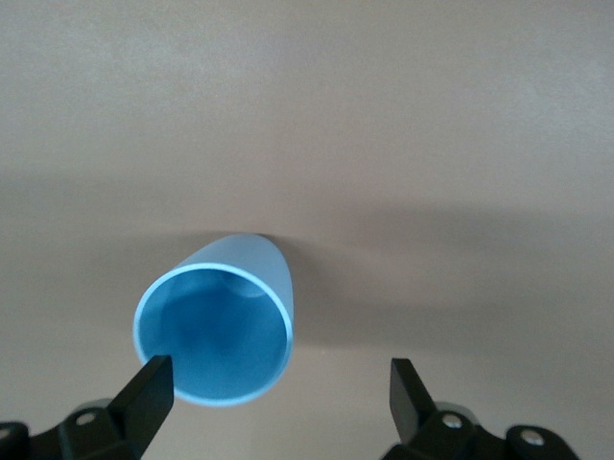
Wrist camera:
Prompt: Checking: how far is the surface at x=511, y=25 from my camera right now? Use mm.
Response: 236 millimeters

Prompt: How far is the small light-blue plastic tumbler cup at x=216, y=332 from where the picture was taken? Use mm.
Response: 241 millimeters

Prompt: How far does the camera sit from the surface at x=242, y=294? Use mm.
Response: 285 millimeters

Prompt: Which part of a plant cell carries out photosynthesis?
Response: Photosynthesis takes place in the chloroplasts.

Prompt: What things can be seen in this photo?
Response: A blue cup and two black gripper fingers are in view against a plain pale surface.

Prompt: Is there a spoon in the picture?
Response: No, there is no spoon in the picture.

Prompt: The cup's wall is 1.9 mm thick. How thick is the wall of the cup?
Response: The wall of the cup is 1.9 mm thick.

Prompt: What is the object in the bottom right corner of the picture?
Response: A black gripper finger

